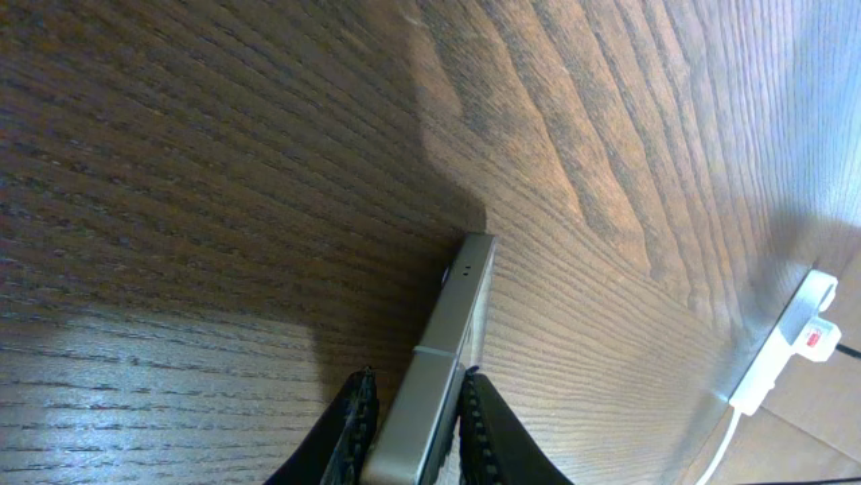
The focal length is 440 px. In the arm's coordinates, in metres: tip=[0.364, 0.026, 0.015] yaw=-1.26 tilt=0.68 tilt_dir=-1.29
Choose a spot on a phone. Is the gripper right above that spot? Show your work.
Phone: at (450, 303)
Where the gripper would land: (429, 398)
Gap right in the image ~ 0.012 m
Gap up in the image ~ 0.015 m
Image right, in the arm's axes = (cos(yaw), sin(yaw)) = (cos(-1.26), sin(-1.26)) = (0.306, -0.952)
Image up, in the arm's axes = (-sin(yaw), cos(yaw)) = (0.952, 0.306)
Move = gap right * image right + gap up * image up = 0.012 * (0.306, -0.952) + 0.015 * (0.952, 0.306) = (0.018, -0.007) m
New position = tip + move = (0.364, 0.026) + (0.018, -0.007) = (0.382, 0.019) m
Distance to move = sqrt(0.018**2 + (-0.007)**2) = 0.019 m
Lined up (within 0.02 m)? 0.019 < 0.02, so yes
